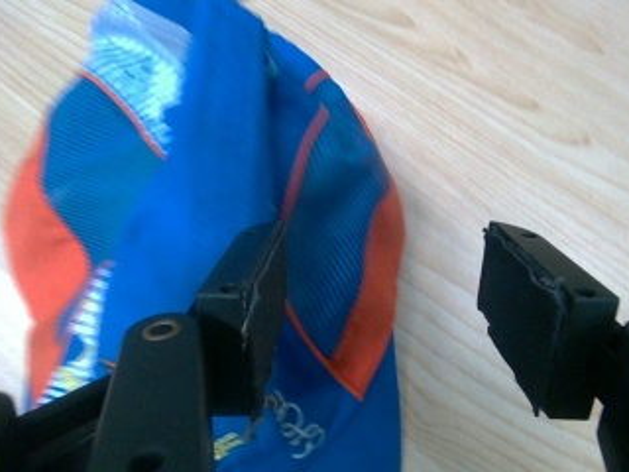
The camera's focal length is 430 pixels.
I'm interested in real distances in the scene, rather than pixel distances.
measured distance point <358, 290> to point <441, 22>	17.7 centimetres.
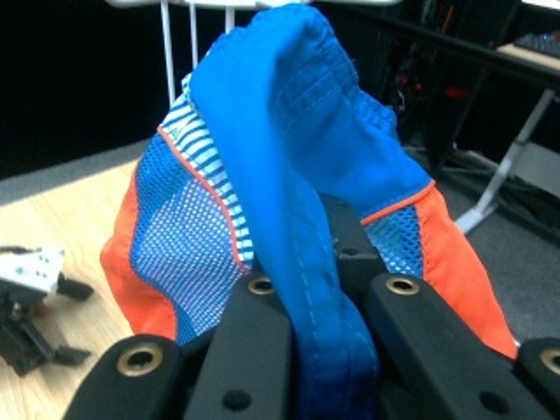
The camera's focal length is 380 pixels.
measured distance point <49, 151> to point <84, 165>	15.4 centimetres.
